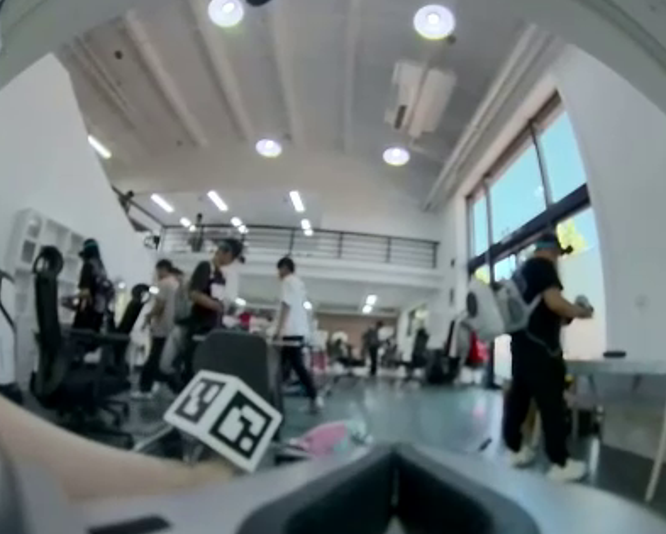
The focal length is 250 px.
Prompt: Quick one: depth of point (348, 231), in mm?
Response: About 6451 millimetres

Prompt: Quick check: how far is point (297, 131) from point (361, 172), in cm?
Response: About 193 centimetres

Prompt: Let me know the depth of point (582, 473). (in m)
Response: About 0.72 metres

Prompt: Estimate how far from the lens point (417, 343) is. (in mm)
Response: About 4566 millimetres

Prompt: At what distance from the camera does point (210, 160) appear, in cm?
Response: About 702 centimetres

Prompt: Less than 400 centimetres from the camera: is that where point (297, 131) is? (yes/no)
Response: No

